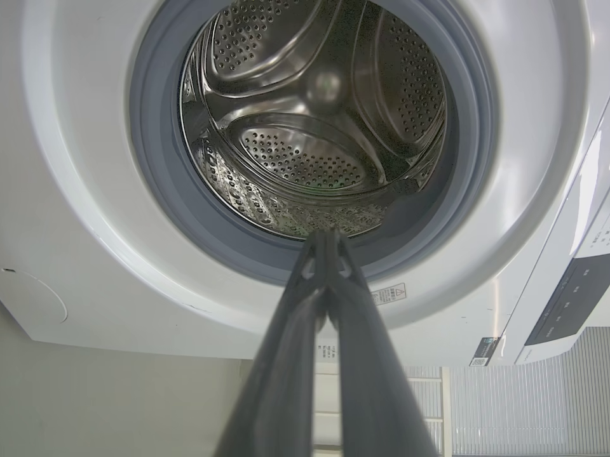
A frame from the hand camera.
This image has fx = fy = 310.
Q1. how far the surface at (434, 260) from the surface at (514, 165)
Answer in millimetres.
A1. I'd say 133 mm.

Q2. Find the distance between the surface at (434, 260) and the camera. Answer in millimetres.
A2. The depth is 356 mm.

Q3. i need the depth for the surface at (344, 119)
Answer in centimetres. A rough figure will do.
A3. 65 cm.

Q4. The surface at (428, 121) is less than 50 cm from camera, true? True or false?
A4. false

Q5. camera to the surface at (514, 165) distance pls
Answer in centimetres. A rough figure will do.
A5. 28 cm, roughly.

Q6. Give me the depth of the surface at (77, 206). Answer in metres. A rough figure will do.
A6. I'd say 0.35 m.

